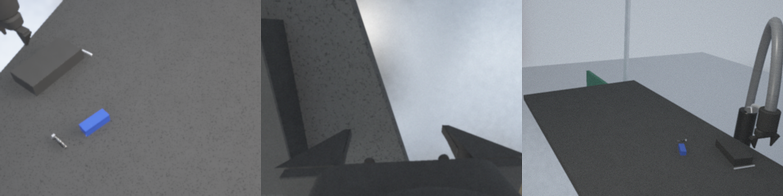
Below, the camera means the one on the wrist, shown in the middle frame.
* **nearest to cam (pixel (367, 127)|the box at (266, 106)):** box at (266, 106)
* **pixel (505, 92) camera depth (millimeters):** 1159
* **the box at (266, 106) → pixel (396, 84) length (millimeters):** 982
* **pixel (484, 111) depth from viewpoint (millimeters):** 1211
* **closer: pixel (451, 50) or pixel (514, 108):** pixel (451, 50)
* **Euclidean pixel (514, 108)–pixel (367, 127) (millimeters):** 1412
* **pixel (396, 84) distance from lens (millimeters):** 1076
* **straight-line distance pixel (451, 50) to pixel (484, 111) (millimeters):** 530
